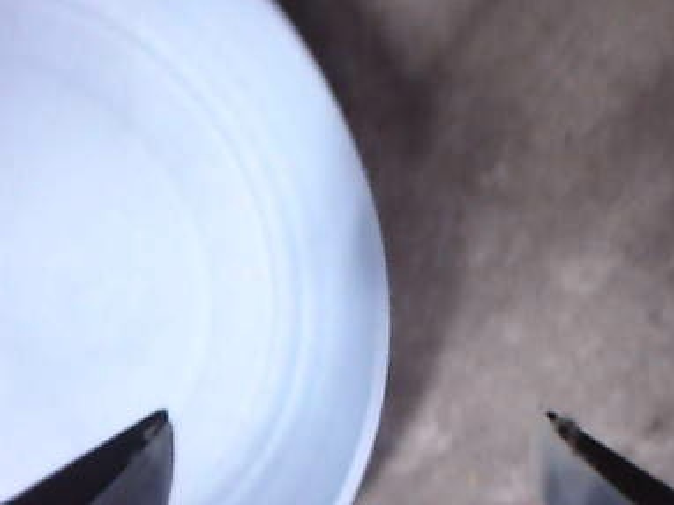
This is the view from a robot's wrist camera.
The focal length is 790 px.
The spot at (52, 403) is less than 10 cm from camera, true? No.
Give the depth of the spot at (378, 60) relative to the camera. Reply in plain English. The distance from the camera to the spot at (378, 60) is 0.184 m.
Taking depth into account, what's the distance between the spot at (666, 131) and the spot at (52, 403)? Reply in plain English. The spot at (666, 131) and the spot at (52, 403) are 0.166 m apart.
